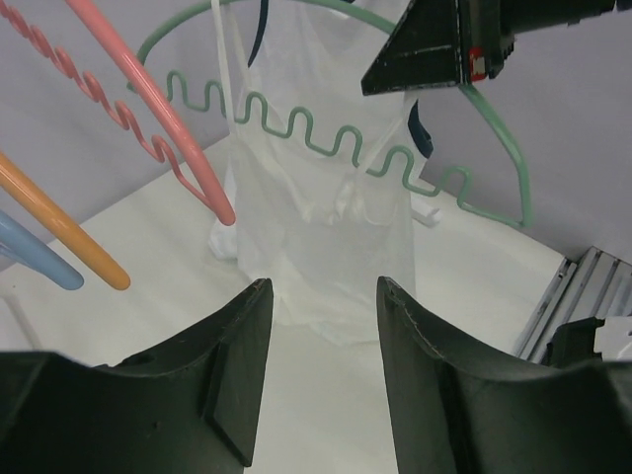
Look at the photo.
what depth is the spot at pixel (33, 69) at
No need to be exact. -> Maybe 0.54 meters.
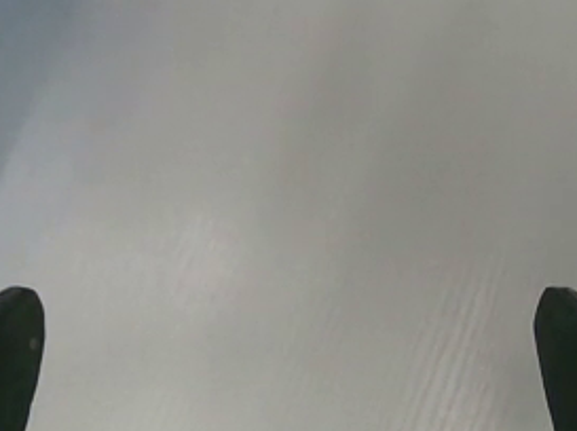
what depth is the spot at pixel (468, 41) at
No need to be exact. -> Maybe 0.37 meters.
